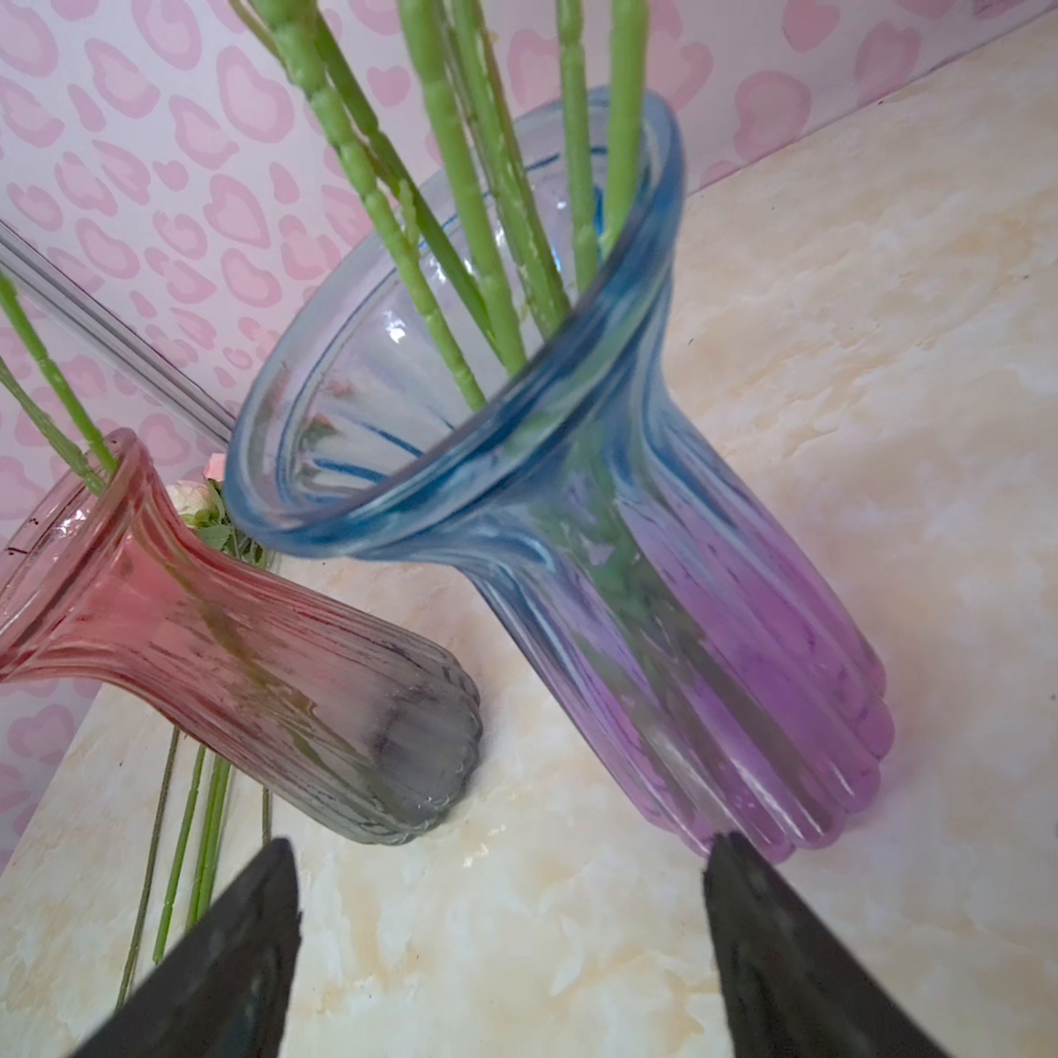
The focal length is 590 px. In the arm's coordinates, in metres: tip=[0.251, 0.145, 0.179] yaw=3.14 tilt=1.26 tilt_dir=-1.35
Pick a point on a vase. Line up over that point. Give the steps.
Vase: pixel (324, 699)
Going straight down, the gripper lands at: (786, 983)
Offset right in the picture ≈ -0.138 m
Offset up in the picture ≈ 0.096 m
Picture right, in the arm's axes = (cos(yaw), sin(yaw)) = (cos(3.14), sin(3.14)) = (-1.000, 0.002)
Picture up, in the arm's axes = (-sin(yaw), cos(yaw)) = (-0.002, -1.000)
Move = offset right * picture right + offset up * picture up = -0.138 * (-1.000, 0.002) + 0.096 * (-0.002, -1.000) = (0.138, -0.096) m
Goal = tip + move = (0.251, 0.145) + (0.138, -0.096) = (0.389, 0.049) m
Length of the move = sqrt(0.138^2 + (-0.096)^2) = 0.168 m
Lined up to begin with (within 0.02 m)? 0.168 >= 0.02, so no
